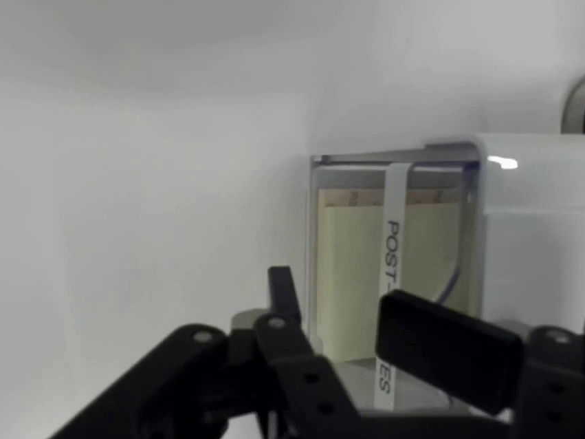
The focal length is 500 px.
camera depth of the spot at pixel (230, 276) ... 266 millimeters
closest between the spot at pixel (552, 260) and the spot at pixel (288, 128) ... The spot at pixel (552, 260)
the spot at pixel (284, 213) depth from viewpoint ... 272 millimeters
the post-its at (352, 264) distance from viewpoint ... 242 millimeters
proximity winner the spot at pixel (578, 160) vs the spot at pixel (458, 404) ... The spot at pixel (458, 404)
distance camera to the spot at pixel (156, 61) ... 242 millimeters
